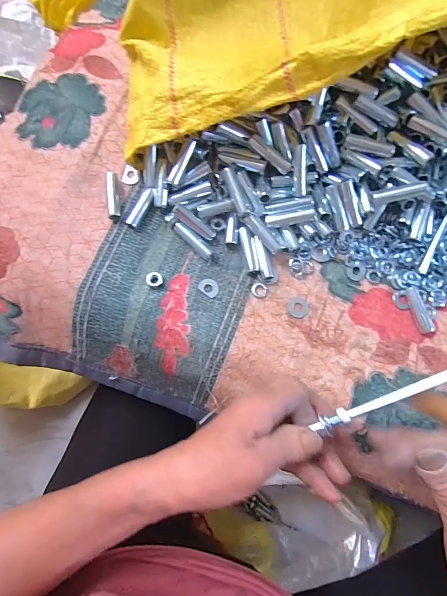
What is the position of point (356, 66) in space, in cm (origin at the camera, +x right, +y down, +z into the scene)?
(9.3, -16.2, 24.6)

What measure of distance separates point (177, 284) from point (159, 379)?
94mm

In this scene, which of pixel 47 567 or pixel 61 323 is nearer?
pixel 47 567

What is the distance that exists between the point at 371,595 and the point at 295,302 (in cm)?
35.3

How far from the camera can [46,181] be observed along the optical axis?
1.045 feet

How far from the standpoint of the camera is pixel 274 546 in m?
0.56

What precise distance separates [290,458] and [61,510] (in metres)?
0.16

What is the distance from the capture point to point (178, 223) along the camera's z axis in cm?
31.6

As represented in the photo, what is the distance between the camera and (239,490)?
226 mm

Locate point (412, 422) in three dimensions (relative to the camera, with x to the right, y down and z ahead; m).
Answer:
(0.157, 0.104, 0.293)

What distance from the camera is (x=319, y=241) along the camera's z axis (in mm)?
327

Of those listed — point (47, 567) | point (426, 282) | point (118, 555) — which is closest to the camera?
point (47, 567)

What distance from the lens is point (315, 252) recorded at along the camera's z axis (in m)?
0.33

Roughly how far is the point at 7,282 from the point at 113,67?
0.774 feet

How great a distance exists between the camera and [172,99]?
278 millimetres

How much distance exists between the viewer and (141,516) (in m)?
0.24

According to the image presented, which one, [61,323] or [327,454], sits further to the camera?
[61,323]

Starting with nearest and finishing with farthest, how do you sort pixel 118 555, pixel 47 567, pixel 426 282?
pixel 47 567 < pixel 118 555 < pixel 426 282

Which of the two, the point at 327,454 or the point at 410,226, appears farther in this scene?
the point at 410,226

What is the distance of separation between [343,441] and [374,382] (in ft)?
0.19

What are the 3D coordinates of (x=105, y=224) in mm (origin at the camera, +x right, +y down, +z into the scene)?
(-107, -67, 319)

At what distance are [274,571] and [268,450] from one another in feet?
1.39

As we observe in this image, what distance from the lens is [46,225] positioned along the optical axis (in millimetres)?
307
